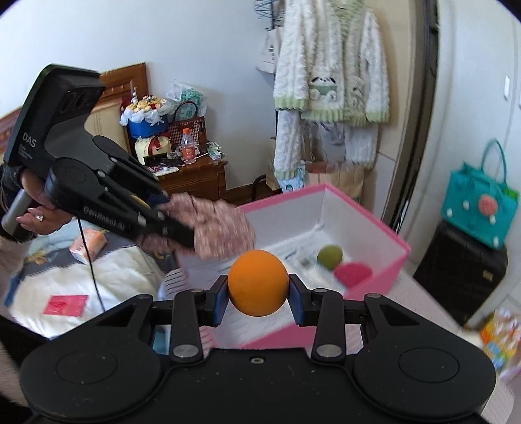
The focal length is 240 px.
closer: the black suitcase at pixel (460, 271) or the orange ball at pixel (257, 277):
the orange ball
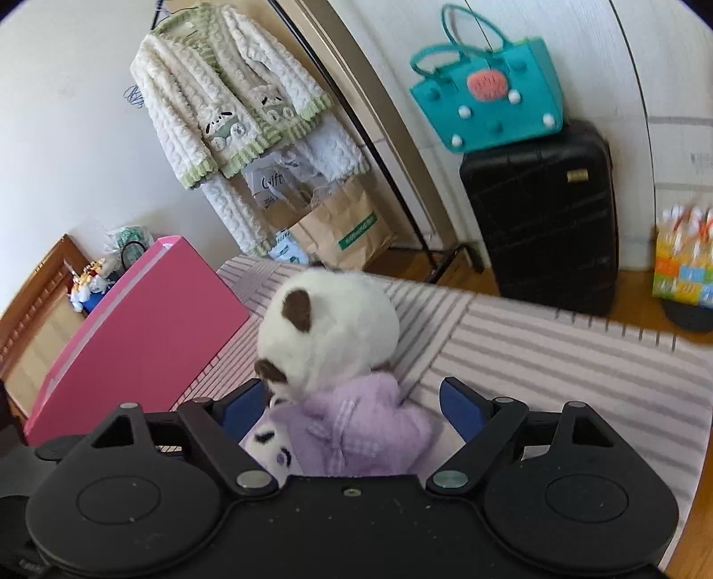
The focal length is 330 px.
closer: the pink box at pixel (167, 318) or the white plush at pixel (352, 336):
the white plush
